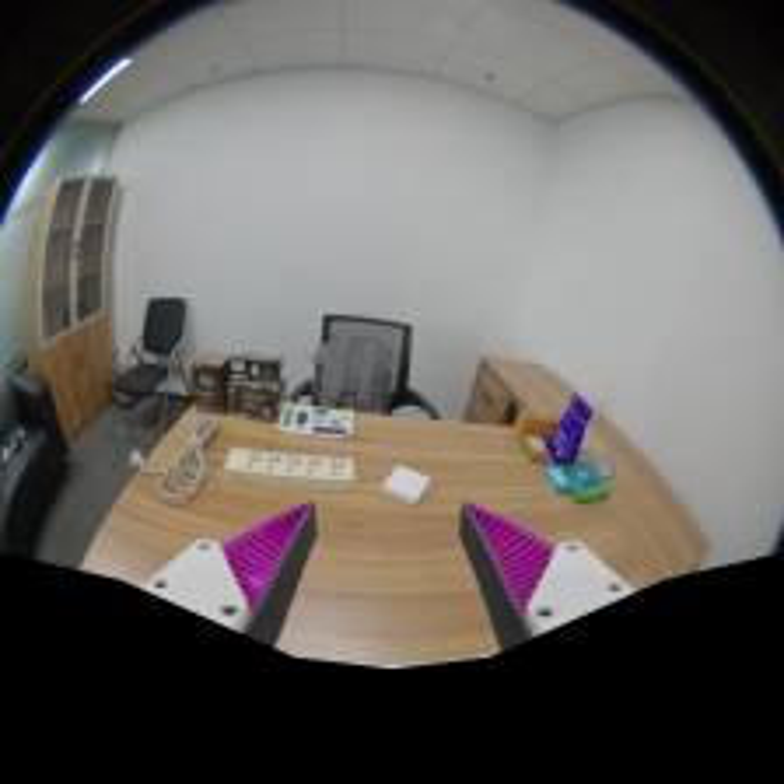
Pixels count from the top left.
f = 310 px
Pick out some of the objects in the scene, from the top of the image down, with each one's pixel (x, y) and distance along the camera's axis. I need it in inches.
black office chair: [397, 337]; 54.8 in
black office chair: [152, 362]; 68.2 in
brown cardboard box: [243, 365]; 26.9 in
gray backpack: [351, 372]; 48.5 in
brown cardboard box: [211, 372]; 26.5 in
brown cardboard box: [246, 397]; 28.1 in
wooden cabinet: [491, 400]; 57.8 in
orange box: [526, 425]; 34.1 in
purple box: [565, 442]; 29.9 in
white power strip: [243, 463]; 21.5 in
coiled white cable: [187, 474]; 20.2 in
green packet: [586, 484]; 26.0 in
white square box: [404, 484]; 23.4 in

